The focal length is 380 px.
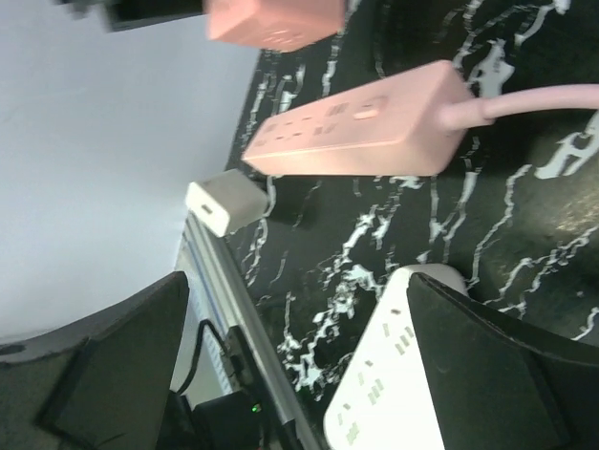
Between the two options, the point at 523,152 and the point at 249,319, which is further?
the point at 249,319

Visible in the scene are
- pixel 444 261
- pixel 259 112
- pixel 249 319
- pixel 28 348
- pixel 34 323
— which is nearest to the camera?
pixel 28 348

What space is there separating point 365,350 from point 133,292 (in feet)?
1.79

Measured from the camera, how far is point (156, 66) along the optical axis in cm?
40.0

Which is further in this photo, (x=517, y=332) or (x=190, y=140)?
(x=190, y=140)

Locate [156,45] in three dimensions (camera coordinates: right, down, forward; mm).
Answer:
(-148, -185, 386)

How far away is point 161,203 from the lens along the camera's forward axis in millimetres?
542

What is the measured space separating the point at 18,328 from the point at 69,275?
14.5 cm

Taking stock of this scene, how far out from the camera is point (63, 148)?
1.396 ft

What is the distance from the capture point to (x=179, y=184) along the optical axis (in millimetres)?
530

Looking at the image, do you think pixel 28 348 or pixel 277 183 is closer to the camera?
pixel 28 348

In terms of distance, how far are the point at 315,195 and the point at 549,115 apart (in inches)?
6.95

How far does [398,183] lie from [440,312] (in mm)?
136

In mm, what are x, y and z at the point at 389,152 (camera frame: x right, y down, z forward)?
(38, -31, 160)

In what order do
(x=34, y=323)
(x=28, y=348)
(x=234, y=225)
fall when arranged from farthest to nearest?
1. (x=34, y=323)
2. (x=234, y=225)
3. (x=28, y=348)

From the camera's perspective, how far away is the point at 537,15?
0.541 feet

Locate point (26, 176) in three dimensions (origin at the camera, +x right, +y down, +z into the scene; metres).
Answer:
(-0.316, -0.056, 0.431)

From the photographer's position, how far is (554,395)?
62 millimetres

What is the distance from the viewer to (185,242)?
0.59 m

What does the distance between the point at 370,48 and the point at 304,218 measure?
14.1 cm

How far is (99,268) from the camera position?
1.919ft

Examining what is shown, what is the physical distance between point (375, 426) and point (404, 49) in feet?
0.74

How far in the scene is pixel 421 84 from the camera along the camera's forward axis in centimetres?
15.8
